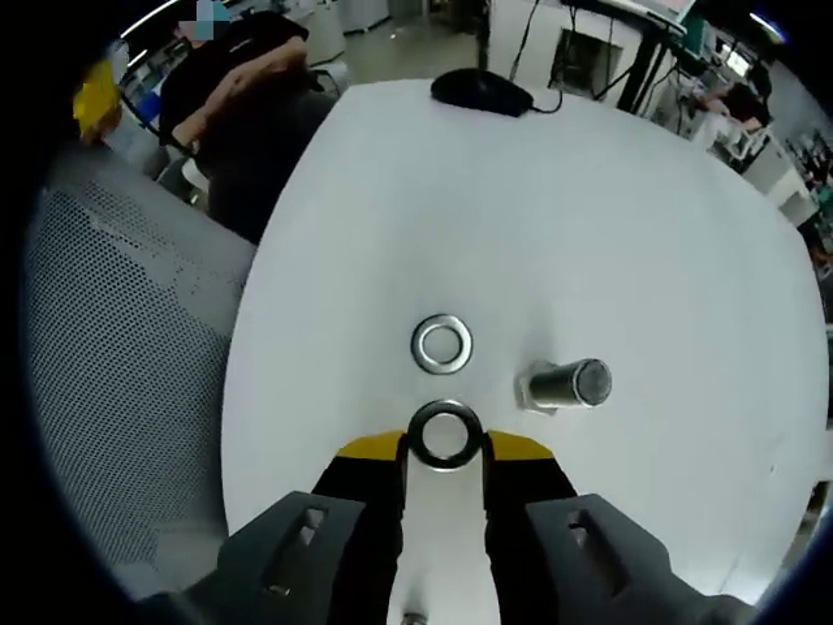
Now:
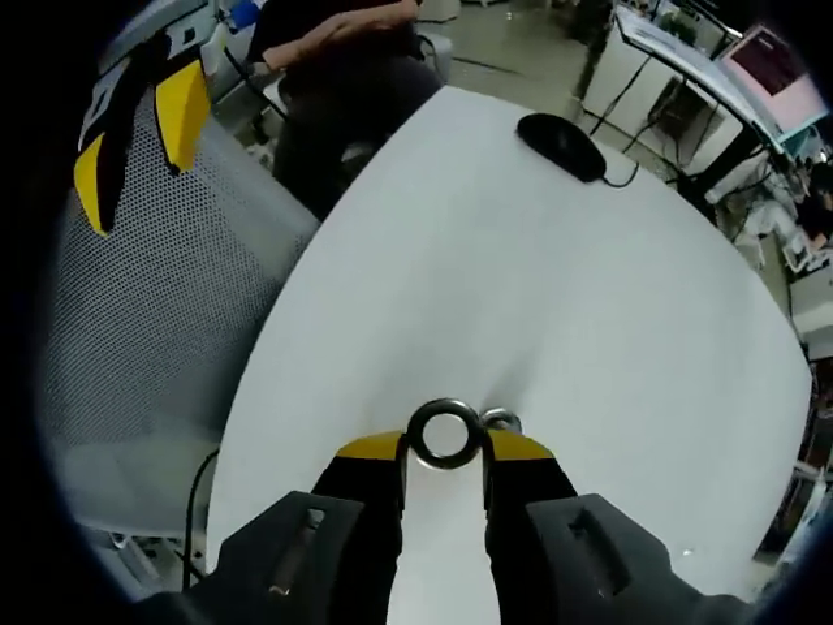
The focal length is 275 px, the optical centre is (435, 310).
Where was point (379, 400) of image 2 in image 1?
[386, 417]
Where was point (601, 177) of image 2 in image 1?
[531, 107]
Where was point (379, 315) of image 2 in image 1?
[349, 315]
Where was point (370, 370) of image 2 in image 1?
[361, 384]
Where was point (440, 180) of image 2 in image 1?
[371, 159]
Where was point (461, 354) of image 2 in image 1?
[464, 322]
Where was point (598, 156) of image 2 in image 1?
[520, 90]
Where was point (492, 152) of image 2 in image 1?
[415, 120]
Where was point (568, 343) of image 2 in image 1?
[576, 265]
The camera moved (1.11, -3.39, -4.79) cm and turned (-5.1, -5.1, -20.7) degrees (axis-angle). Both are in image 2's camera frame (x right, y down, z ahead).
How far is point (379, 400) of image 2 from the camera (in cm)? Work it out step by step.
In image 1: (386, 417)
Lens distortion: small
Without the rotation = (386, 417) rotated by (5.1, 5.1, 20.7) degrees = (383, 370)
Parallax in y = 370 - 400 = -30 px
Pixels from centre = 370 - 310 = 60 px
Depth = (focal length * move down - pixels from centre * move ahead) / parallax = (275 * (-3.39) - 60 * (-4.79)) / (-30) = (-932.25 - (-287.4)) / (-30) = -644.85 / (-30) = 21.5 cm
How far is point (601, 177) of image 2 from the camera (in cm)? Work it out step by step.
In image 1: (531, 107)
Lens distortion: too large to triangulate
Depth: about 24.0 cm
